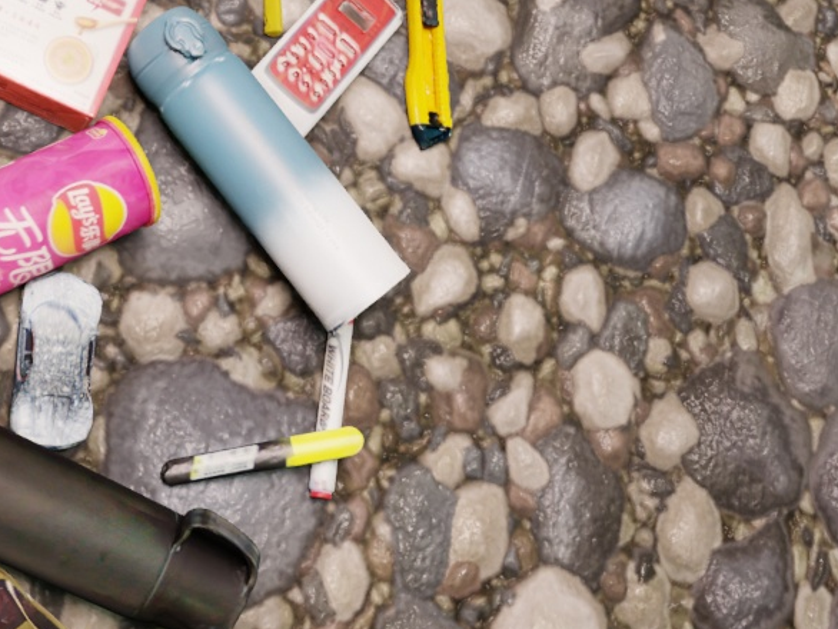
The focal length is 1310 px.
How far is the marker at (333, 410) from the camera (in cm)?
82.7
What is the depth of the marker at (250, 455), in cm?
79.1
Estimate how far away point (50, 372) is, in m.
0.753
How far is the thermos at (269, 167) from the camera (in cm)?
81.1
